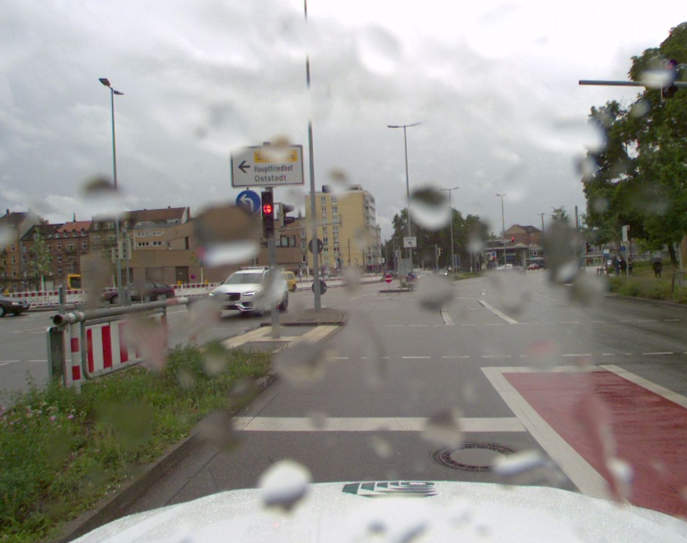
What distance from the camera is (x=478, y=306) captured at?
22.6 metres

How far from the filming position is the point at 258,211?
13.4 metres

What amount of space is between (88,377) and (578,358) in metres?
7.31

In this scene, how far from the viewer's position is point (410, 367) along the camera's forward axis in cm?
879

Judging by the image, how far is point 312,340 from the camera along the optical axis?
1258 cm

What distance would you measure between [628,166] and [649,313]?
3496 centimetres

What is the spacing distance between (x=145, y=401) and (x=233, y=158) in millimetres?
8122

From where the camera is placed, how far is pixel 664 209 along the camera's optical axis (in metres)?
20.5

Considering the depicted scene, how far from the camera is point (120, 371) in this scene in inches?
259

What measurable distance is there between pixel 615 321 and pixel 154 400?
12.8 metres

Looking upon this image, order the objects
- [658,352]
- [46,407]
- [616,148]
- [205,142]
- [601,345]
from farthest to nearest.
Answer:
[616,148]
[205,142]
[601,345]
[658,352]
[46,407]

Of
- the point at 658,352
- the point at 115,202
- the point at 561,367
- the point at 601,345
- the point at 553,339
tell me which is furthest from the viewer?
the point at 115,202

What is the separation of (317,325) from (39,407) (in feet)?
34.4

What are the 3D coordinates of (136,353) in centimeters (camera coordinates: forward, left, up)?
(794, 280, -111)

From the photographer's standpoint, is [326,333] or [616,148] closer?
[326,333]

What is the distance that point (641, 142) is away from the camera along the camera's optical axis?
1700 inches

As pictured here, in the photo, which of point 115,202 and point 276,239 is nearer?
point 115,202

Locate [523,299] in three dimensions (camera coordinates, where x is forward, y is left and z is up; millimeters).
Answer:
(26618, -8769, -1304)

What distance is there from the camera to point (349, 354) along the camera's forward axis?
34.7 ft

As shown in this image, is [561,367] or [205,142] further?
[205,142]

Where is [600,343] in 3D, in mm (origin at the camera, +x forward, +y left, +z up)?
(10852, -5124, -1415)

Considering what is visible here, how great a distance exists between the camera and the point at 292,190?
45.3ft

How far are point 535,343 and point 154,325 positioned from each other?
23.1 ft
